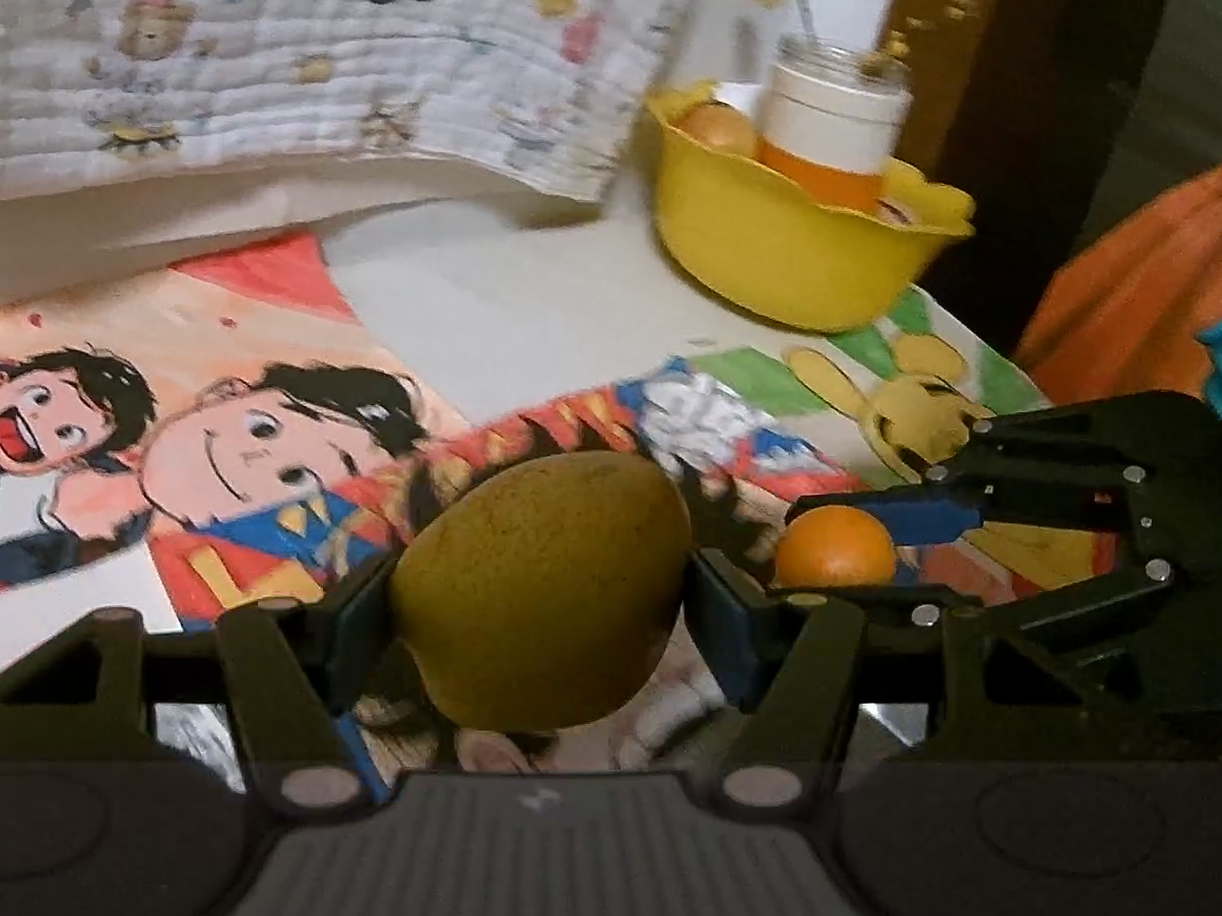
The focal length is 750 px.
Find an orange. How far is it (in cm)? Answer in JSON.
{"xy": [835, 550], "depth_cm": 18.7}
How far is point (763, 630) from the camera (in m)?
0.105
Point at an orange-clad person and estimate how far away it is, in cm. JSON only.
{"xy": [1165, 291], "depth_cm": 51.4}
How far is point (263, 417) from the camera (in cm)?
28.9
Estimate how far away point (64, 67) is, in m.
0.213
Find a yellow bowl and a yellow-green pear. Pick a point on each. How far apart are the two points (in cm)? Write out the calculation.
Yellow bowl: pixel (779, 256), depth ≈ 39.3 cm
Yellow-green pear: pixel (545, 591), depth ≈ 12.7 cm
Offset in the image plane ≈ 16.6 cm
Depth offset = 39.3 - 12.7 = 26.6 cm
Distance = √(offset in the image plane² + depth offset²) = √(16.6² + 26.6²) = 31.4 cm
